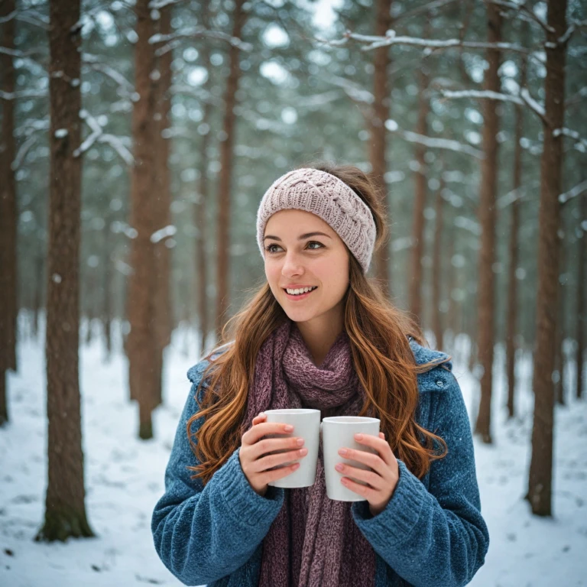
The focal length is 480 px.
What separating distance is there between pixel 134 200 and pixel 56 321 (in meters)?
4.47

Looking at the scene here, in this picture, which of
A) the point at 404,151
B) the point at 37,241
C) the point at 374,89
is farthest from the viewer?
the point at 37,241

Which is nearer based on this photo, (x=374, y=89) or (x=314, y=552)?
(x=314, y=552)

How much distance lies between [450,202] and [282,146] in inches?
280

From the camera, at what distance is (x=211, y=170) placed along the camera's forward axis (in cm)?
1930

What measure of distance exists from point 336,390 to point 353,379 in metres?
0.08

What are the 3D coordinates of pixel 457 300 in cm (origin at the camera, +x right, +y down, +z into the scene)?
(1044, 46, 3059)

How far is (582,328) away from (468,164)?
6.26 meters

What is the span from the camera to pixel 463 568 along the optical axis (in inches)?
63.5

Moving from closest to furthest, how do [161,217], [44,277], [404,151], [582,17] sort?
[582,17] < [161,217] < [404,151] < [44,277]

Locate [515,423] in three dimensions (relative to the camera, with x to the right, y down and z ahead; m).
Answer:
(5.76, 3.36, 12.45)

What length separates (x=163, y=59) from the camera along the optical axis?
10.6 meters

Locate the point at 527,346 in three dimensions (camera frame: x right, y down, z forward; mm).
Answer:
(14534, 3296, 29797)

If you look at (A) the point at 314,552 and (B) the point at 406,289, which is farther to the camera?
(B) the point at 406,289

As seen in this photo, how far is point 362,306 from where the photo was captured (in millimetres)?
2039

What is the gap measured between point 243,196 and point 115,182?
8580 mm

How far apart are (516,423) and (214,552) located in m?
12.6

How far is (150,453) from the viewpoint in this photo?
336 inches

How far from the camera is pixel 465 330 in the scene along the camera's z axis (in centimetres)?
3466

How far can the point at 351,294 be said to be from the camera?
6.80 ft

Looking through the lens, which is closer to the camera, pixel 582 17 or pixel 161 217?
pixel 582 17

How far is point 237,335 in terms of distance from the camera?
212 cm

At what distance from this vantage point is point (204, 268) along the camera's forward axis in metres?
16.1
